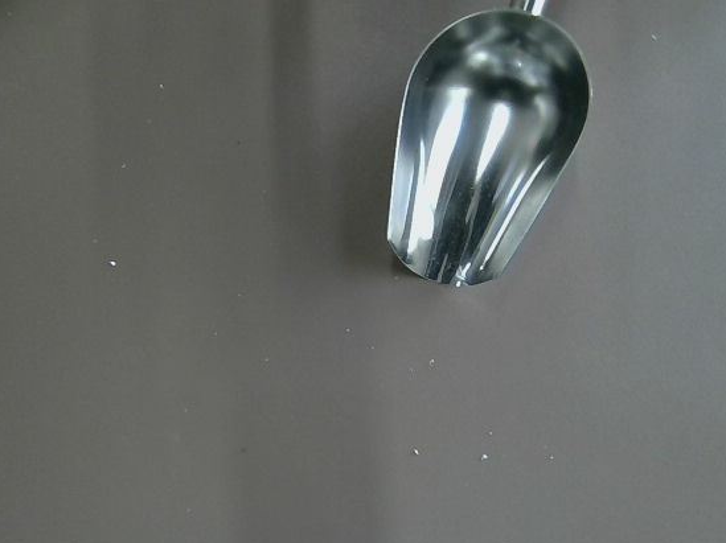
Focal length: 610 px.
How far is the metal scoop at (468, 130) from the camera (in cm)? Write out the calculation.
Real size ≈ 9.3 cm
Endpoints: (405, 99), (558, 175)
Apparent size = √((558 − 405)² + (175 − 99)²) = 171 px
Distance from the camera = focal length × real size ÷ apparent size = 610 × 9.3 ÷ 171 = 33.2 cm
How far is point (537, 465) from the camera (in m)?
0.35
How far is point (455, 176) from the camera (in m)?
0.35
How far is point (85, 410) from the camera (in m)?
0.40
